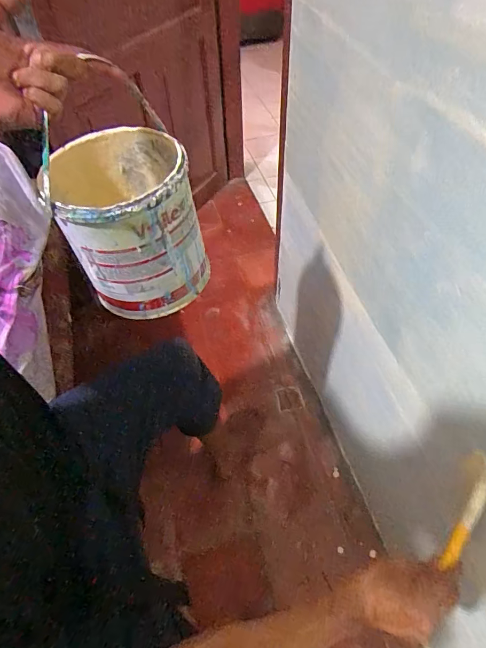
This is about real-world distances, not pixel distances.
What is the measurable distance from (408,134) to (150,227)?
1.175 ft

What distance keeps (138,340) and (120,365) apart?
0.07m

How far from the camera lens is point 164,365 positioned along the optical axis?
937 millimetres

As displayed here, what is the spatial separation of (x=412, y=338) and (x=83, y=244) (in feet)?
1.65

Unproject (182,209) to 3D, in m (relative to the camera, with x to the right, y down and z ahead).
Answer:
(-0.072, -0.136, 0.476)

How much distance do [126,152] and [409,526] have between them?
975 mm

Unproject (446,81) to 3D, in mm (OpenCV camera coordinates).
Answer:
(227, -271, 447)

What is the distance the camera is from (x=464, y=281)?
1.605 ft

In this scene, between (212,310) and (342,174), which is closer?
(342,174)

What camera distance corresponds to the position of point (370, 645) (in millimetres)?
837

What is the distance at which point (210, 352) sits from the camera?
1305 mm

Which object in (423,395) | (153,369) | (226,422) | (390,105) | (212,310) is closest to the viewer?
(390,105)

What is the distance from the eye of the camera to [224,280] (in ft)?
4.78

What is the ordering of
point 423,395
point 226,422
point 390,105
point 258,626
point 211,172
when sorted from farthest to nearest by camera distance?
point 211,172
point 226,422
point 423,395
point 390,105
point 258,626

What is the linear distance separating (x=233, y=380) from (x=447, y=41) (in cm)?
97.7

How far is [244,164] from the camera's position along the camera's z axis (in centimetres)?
179.5

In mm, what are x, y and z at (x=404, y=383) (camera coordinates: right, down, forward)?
(288, 107, 716)

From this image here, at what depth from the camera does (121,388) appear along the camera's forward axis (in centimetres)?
89.4

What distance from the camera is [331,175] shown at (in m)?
0.77

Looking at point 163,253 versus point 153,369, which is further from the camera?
point 153,369

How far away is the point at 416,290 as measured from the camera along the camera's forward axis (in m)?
0.59

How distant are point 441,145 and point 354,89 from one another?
219 millimetres

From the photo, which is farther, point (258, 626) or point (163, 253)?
point (163, 253)
